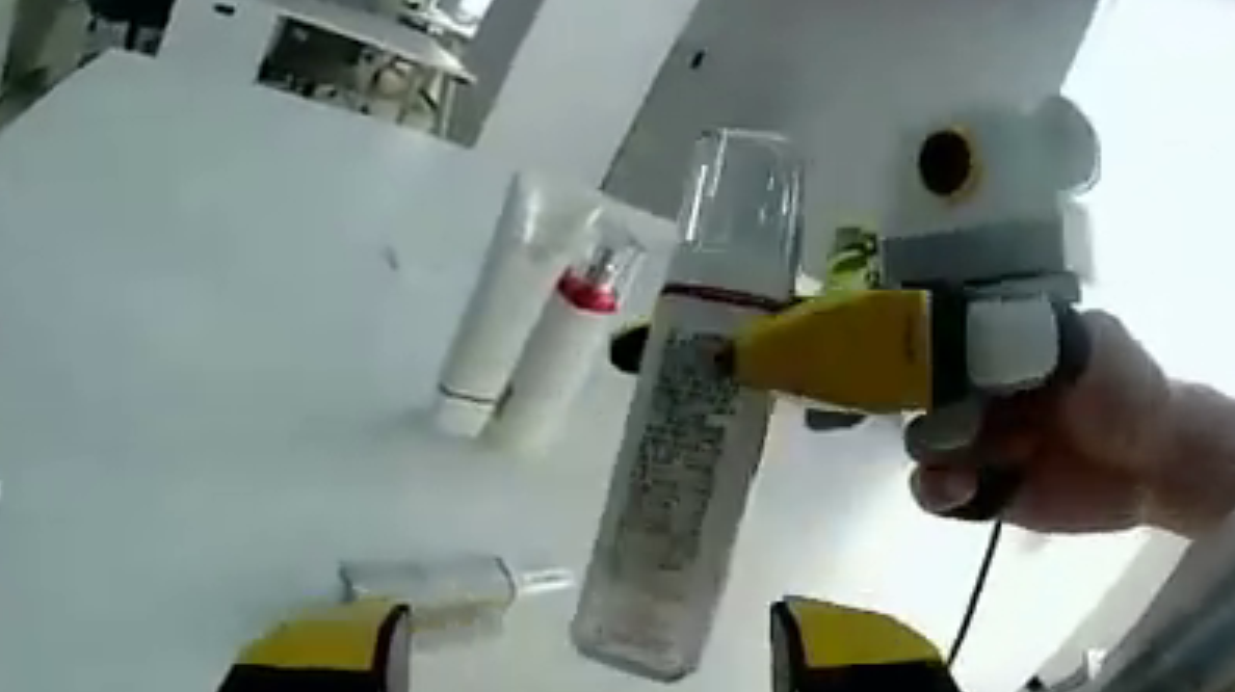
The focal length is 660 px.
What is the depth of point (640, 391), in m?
0.13
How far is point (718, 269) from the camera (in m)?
0.14
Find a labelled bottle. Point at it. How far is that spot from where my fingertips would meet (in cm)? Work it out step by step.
Where the fingertips would meet: pixel (567, 559), depth ≈ 12.4 cm
Labelled bottle: pixel (693, 434), depth ≈ 12.7 cm
Forward = object depth − fingertip depth = 12.7 − 12.4 = 0.3 cm
Right of the fingertips ≈ 2.5 cm
Down from the fingertips ≈ -2.5 cm
Distance = √(forward² + right² + down²) = √(0.3² + 2.5² + (-2.5)²) = 3.5 cm
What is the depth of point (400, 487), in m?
0.36
